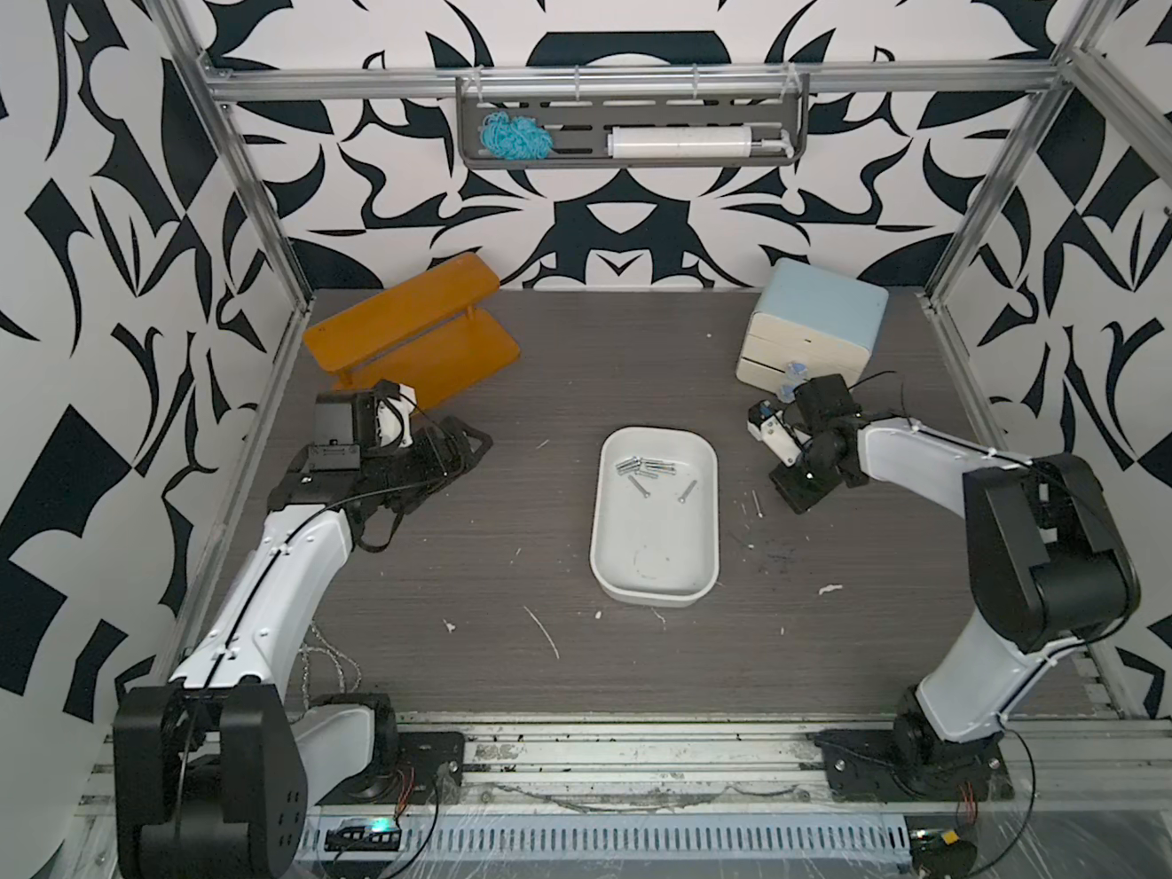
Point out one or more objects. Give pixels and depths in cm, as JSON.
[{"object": "white perforated cable duct", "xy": [438, 841], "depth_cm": 71.1}, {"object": "white roll", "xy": [625, 142], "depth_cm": 91.6}, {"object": "teal scrunchie", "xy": [517, 137], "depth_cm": 91.9}, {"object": "small controller board", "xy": [383, 835], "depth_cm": 73.3}]
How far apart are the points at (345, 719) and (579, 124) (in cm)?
76.6
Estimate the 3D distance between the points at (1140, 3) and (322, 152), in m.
1.12
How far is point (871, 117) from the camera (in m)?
1.01
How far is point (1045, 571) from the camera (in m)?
0.49
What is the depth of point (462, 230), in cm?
115.6
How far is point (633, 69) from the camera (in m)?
0.93
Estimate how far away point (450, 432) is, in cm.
76.0
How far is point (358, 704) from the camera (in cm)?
65.2
